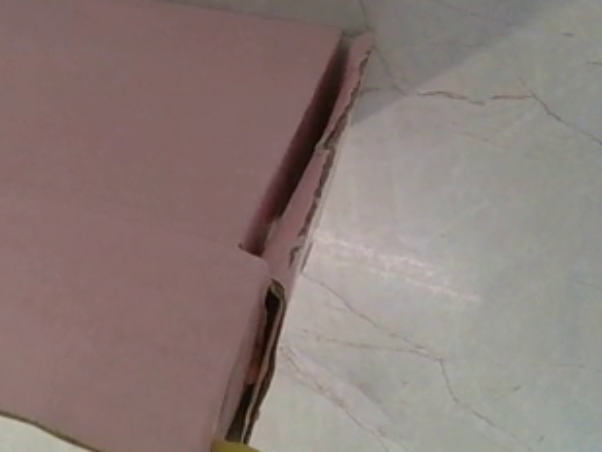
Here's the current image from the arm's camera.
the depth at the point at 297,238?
12 cm.
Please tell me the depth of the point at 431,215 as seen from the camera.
23 cm.
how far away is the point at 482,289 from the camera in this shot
24 cm.
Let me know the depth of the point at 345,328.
25 cm.
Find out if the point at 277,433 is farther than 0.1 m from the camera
Yes.
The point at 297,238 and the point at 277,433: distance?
17 cm.
